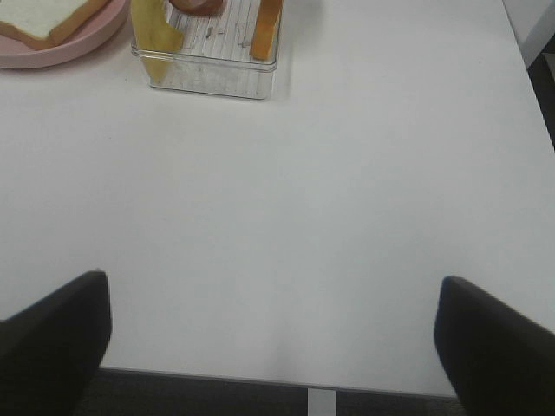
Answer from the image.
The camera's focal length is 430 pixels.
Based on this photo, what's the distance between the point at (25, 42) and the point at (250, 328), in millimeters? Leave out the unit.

351

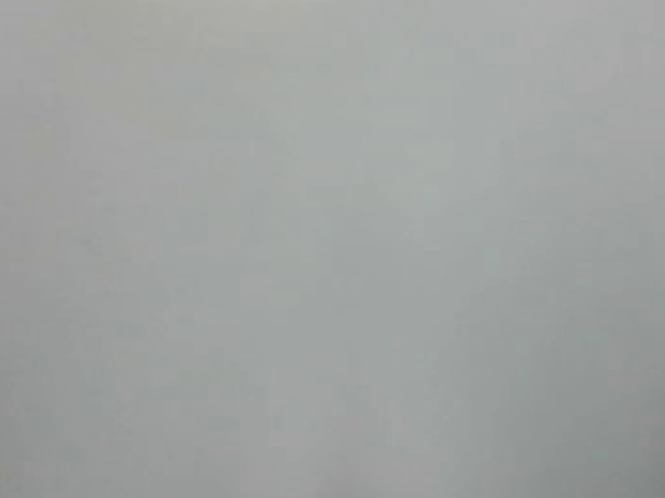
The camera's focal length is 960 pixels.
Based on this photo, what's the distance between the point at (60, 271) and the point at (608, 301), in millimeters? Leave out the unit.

202

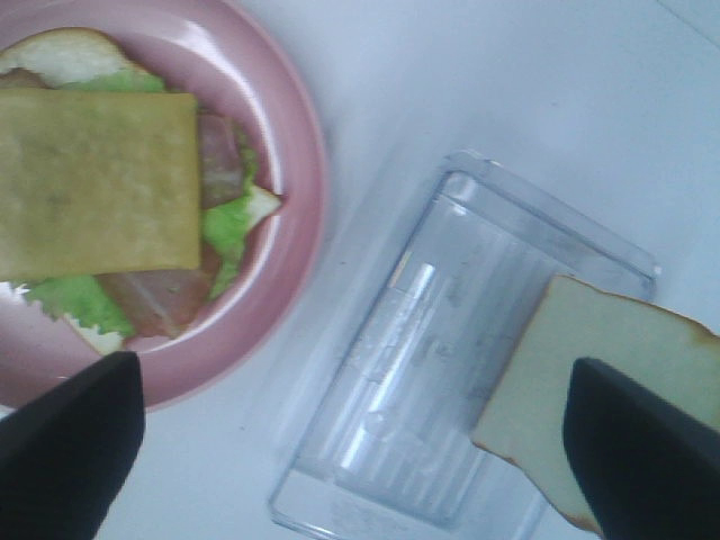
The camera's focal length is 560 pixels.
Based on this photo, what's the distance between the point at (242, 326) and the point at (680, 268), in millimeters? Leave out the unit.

264

